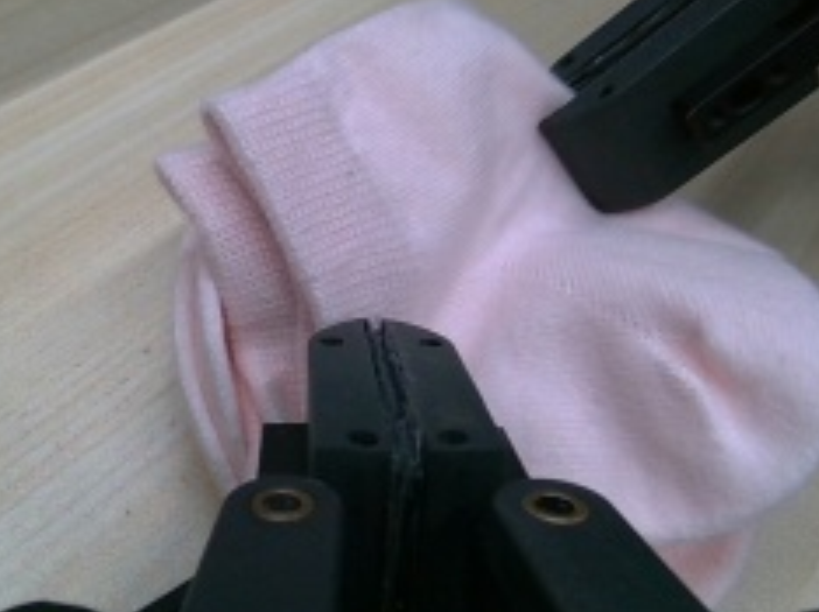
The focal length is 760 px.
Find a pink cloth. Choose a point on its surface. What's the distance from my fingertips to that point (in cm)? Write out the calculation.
Where the fingertips would meet: at (372, 400), depth ~ 11.4 cm
Pink cloth: at (376, 197), depth ~ 10.3 cm
Forward = object depth - fingertip depth = 10.3 - 11.4 = -1.1 cm
Right of the fingertips ~ 0.0 cm
Down from the fingertips ~ -2.8 cm
Total distance = sqrt(forward**2 + right**2 + down**2) = sqrt((-1.1)**2 + 0.0**2 + (-2.8)**2) = 3.0 cm
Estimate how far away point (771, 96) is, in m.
0.116
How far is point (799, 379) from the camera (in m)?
0.094
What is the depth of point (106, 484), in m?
0.115
